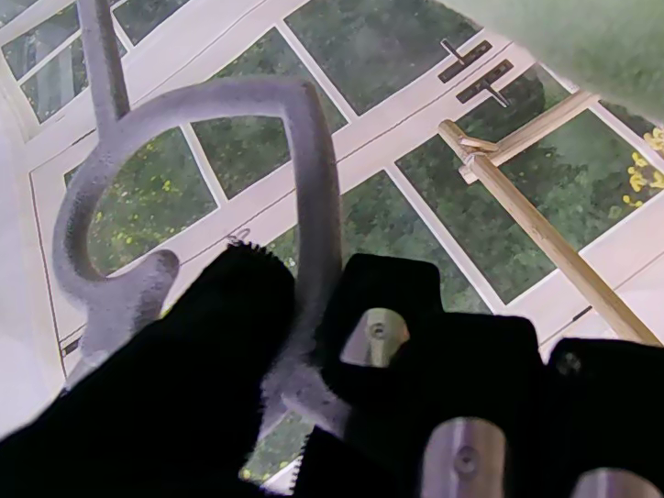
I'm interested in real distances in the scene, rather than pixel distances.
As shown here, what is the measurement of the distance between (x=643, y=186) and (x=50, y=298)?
2.212ft

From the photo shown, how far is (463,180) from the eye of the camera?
1.657ft

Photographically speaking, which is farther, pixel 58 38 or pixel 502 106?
pixel 58 38

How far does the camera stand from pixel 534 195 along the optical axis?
468 millimetres

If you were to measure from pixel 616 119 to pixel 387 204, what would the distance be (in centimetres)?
25.5

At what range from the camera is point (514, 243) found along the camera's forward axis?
1.497 ft

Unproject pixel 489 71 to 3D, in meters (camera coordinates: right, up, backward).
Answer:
(0.180, 0.204, -0.554)

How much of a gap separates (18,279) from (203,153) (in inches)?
10.56

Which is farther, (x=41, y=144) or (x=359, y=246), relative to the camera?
(x=41, y=144)

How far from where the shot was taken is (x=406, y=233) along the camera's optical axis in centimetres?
50.9

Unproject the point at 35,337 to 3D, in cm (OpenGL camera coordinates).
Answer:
(-32.9, -10.3, -65.0)

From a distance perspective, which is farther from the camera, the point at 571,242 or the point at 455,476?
the point at 571,242

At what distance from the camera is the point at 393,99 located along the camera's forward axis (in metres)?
0.590

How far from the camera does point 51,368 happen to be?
620 mm

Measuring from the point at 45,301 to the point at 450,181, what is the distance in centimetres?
49.9

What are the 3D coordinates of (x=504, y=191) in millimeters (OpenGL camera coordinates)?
(119, 40, -329)

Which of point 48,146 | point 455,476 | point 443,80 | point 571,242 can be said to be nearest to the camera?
point 455,476

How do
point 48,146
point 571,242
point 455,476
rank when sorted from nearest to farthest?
point 455,476, point 571,242, point 48,146

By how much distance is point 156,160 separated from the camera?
711 mm

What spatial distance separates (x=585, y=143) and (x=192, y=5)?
0.612m

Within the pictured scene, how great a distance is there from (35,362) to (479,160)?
1.792 ft

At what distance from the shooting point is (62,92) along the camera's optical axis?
2.737 feet

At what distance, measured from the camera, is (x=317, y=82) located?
2.129 feet
